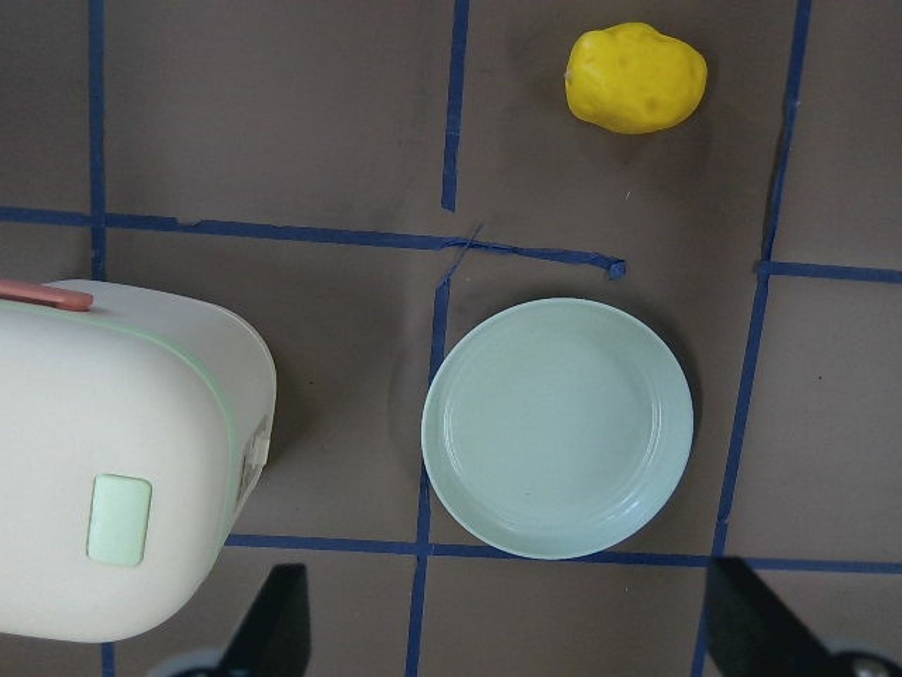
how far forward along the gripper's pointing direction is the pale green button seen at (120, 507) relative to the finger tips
about 5.7 in

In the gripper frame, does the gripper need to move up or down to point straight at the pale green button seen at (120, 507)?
down

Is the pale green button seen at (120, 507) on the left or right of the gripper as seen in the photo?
left

